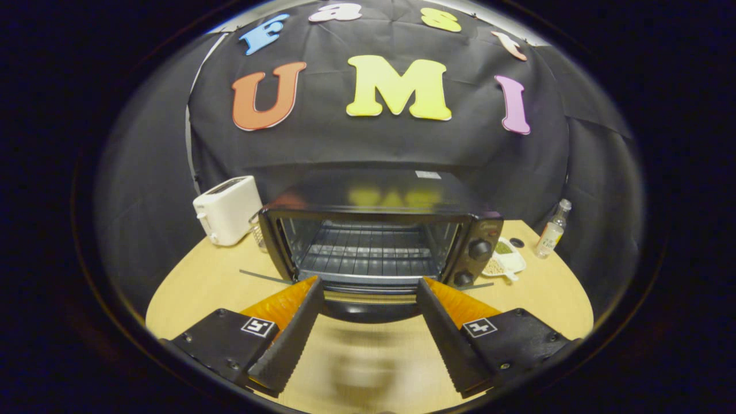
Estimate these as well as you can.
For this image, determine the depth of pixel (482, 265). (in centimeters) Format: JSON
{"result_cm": 24}
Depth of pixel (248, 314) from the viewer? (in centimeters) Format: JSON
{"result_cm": 7}
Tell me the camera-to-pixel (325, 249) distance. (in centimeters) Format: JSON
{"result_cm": 36}
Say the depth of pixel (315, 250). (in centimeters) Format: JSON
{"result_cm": 35}
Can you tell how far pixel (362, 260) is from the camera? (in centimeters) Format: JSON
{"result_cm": 34}
